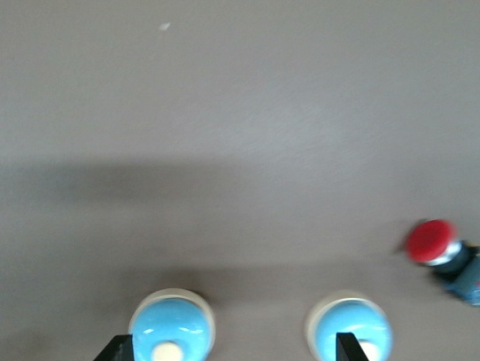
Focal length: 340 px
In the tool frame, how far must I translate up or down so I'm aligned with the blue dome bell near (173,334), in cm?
2.9 cm down
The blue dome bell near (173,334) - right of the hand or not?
no
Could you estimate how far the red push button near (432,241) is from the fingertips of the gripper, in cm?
17.2 cm
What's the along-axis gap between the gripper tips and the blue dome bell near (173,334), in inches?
2.5 in
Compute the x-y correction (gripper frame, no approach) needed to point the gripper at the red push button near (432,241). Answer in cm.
14.2 cm to the right; 2.9 cm up
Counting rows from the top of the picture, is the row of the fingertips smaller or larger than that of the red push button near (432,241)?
larger
